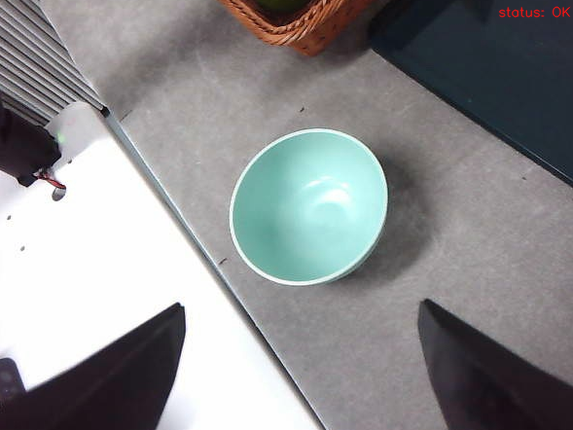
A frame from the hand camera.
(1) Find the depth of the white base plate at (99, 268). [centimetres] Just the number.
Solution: 43.6
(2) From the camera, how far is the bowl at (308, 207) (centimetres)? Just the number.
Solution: 37.1
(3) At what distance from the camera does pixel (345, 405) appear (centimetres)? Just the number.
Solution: 31.3
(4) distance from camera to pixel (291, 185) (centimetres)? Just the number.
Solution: 36.8
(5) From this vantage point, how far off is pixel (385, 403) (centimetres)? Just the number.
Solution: 30.4
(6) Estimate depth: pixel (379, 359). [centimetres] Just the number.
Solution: 31.4
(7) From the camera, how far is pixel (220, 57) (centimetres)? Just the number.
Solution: 47.7
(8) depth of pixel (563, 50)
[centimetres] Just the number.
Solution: 33.4
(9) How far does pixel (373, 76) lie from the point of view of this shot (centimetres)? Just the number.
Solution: 39.6
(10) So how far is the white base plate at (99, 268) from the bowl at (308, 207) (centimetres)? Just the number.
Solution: 21.9
